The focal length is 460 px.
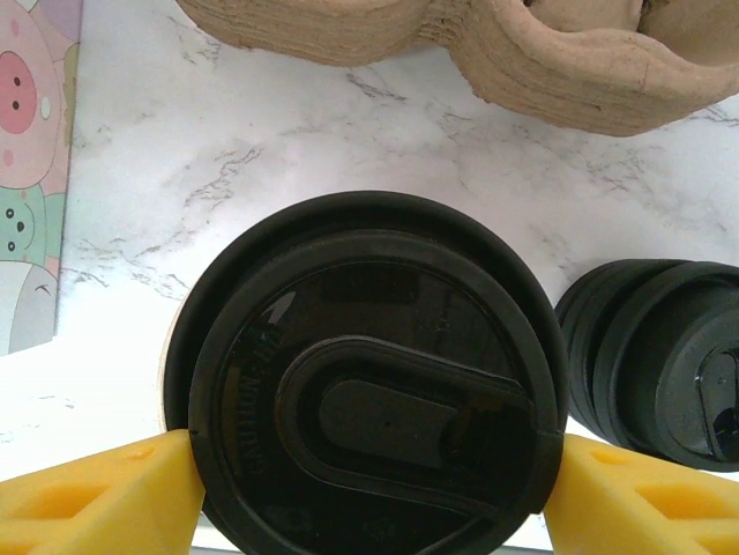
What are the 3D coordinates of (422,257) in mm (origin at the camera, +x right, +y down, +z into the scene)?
(10, -5, 88)

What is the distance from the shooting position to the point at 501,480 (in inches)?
3.53

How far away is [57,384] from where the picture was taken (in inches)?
8.32

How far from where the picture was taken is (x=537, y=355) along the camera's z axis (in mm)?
90

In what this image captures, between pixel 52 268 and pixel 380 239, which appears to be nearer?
pixel 380 239

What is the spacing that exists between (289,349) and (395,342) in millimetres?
21

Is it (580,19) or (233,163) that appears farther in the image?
(233,163)

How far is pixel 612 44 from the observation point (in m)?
0.134

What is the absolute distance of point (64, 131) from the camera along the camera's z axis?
0.200 meters

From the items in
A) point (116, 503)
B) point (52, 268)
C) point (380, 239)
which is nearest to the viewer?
point (116, 503)

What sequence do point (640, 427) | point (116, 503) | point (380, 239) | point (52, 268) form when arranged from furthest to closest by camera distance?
1. point (52, 268)
2. point (640, 427)
3. point (380, 239)
4. point (116, 503)

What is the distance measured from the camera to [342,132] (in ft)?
0.694

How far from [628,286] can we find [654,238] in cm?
5.1

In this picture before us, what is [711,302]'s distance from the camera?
167mm

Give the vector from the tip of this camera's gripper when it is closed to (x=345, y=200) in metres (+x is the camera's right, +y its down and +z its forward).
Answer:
(-0.005, -0.052, 0.003)

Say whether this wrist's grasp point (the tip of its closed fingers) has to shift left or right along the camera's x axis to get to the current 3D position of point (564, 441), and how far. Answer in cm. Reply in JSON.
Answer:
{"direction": "right", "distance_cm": 3.7}

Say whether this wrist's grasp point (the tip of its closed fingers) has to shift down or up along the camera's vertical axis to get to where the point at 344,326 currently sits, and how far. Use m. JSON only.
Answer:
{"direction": "up", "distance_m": 0.027}

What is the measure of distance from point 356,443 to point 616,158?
0.199 meters

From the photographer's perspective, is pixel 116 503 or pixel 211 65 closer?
pixel 116 503

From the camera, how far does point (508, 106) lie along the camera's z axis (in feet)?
0.559

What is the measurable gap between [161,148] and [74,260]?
65 millimetres

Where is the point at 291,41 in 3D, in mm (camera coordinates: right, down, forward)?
(-26, -81, 153)

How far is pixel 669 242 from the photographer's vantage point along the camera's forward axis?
22.2 cm

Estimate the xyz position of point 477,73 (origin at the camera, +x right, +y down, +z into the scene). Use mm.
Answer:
(39, -75, 164)

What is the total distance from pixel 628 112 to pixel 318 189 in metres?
0.127

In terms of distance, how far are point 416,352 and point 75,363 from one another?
0.192m

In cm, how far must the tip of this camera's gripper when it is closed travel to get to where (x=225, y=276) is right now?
4.8
